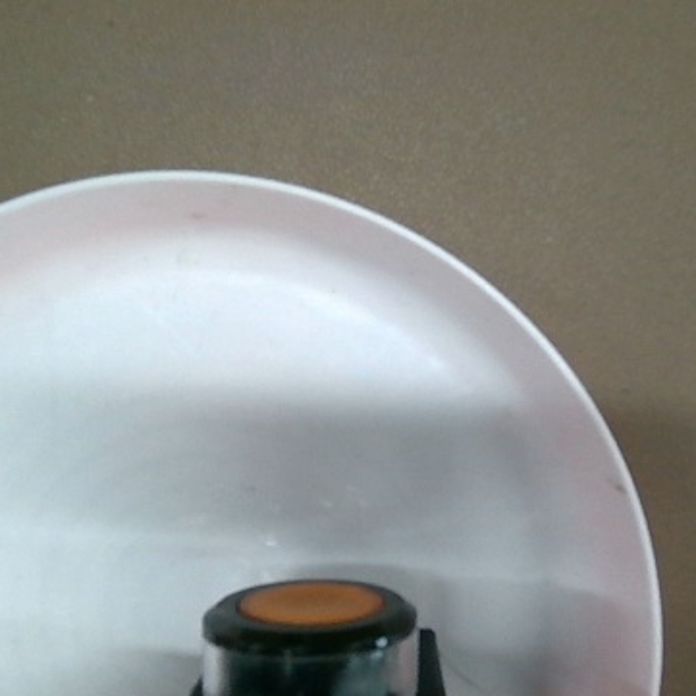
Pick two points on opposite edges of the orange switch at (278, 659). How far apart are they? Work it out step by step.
True size ≈ 3.4 cm
Edge pixels: (203, 659), (417, 659)
Size in pixels = 417 - 203 = 214 px
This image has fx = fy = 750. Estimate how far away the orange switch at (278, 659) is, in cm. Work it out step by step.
Depth = focal length × true size / size in pixels = 750 × 3.4 / 214 = 11.9 cm
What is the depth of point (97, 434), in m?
0.16
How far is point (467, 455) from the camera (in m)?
0.15
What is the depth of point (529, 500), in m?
0.15
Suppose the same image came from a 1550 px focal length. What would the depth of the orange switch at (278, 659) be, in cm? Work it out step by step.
Depth = focal length × true size / size in pixels = 1550 × 3.4 / 214 = 24.6 cm
